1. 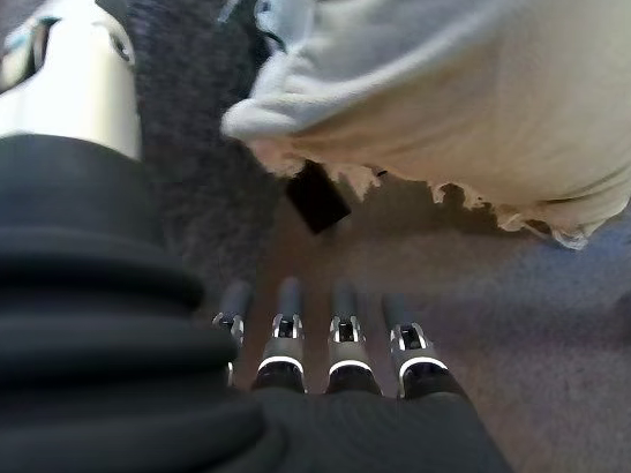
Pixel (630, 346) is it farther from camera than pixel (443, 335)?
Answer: no
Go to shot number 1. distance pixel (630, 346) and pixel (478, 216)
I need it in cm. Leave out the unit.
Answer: 13.3
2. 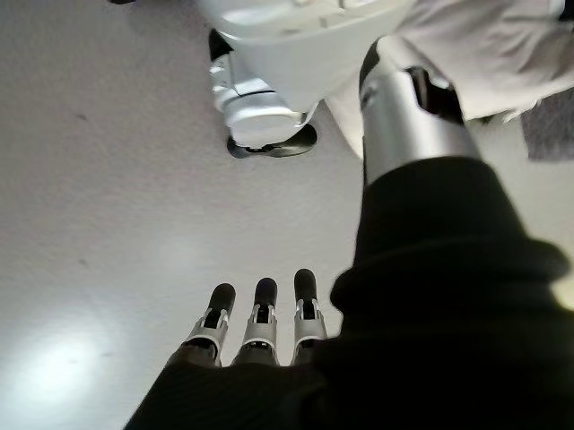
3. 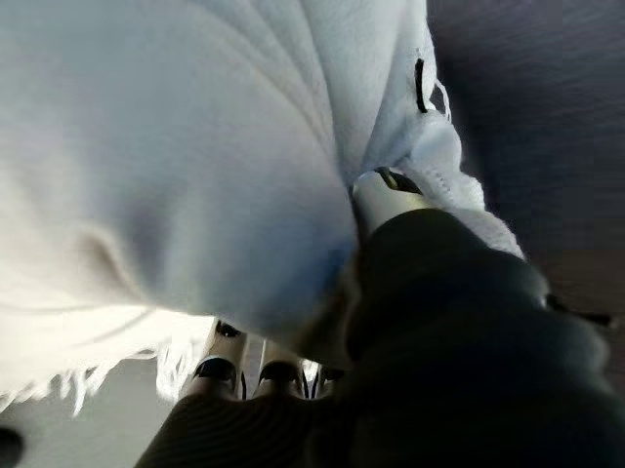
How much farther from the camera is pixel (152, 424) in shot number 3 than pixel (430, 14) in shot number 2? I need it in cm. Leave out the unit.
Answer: 9.5
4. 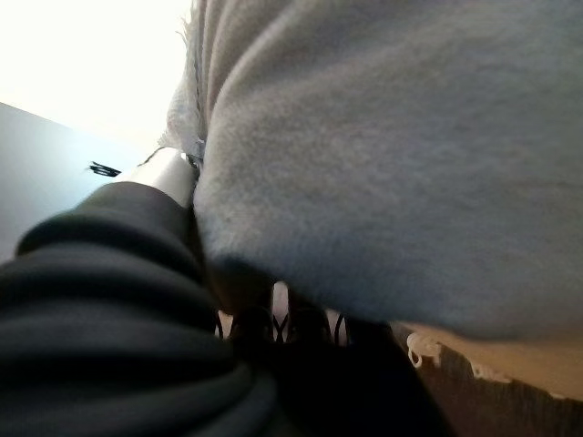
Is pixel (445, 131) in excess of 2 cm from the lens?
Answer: yes
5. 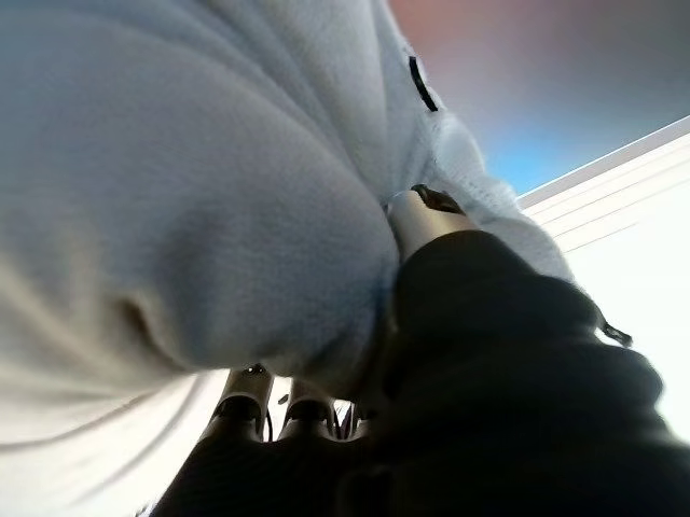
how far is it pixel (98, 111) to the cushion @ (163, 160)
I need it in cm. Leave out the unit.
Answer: 1.4
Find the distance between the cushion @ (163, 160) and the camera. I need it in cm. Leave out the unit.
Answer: 5.8
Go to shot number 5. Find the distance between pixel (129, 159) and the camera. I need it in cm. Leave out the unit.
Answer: 5.8
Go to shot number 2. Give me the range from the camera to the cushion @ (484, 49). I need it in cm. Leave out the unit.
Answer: 25.7
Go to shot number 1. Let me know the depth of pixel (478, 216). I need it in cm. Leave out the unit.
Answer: 32.2
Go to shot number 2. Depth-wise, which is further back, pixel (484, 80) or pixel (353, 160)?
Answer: pixel (353, 160)
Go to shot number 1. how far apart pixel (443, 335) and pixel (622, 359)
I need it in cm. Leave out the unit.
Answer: 11.7
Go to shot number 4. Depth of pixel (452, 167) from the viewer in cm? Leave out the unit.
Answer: 5.2
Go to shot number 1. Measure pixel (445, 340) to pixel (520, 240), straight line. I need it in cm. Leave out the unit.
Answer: 10.5
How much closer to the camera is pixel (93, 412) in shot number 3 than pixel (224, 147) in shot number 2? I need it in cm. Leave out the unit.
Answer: 12.4
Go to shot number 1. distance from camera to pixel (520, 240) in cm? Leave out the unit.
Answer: 30.5
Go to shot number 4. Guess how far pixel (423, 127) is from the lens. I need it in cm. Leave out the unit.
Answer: 5.3
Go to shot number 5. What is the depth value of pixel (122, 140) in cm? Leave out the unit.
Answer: 5.8
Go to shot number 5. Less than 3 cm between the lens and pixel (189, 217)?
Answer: no
